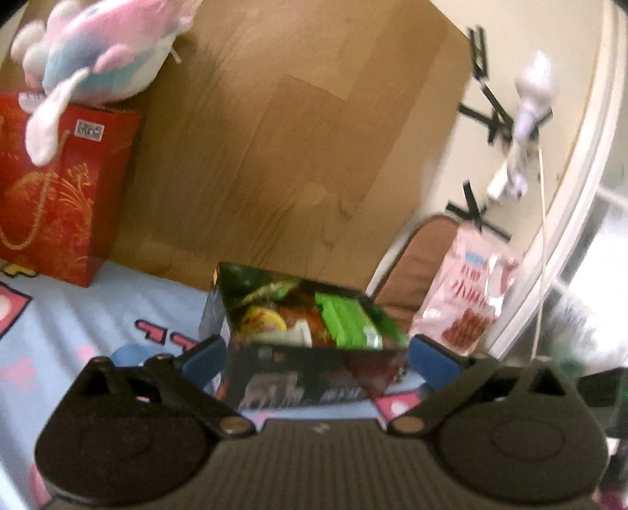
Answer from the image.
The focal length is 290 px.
Question: Could you estimate how far point <318, 462> is from the camera?
A) 3.4 inches
B) 1.9 inches
Answer: B) 1.9 inches

Question: distance camera point <239, 359>
A) 17.0 inches
B) 7.7 inches
C) 37.3 inches
Answer: B) 7.7 inches

Question: How far away does point <507, 271> sit from the point where this was shot?
A) 11.2 inches
B) 18.7 inches
Answer: B) 18.7 inches

Question: How far back from the lens is point <427, 226>?
A) 18.0 inches
B) 12.4 inches
Answer: A) 18.0 inches

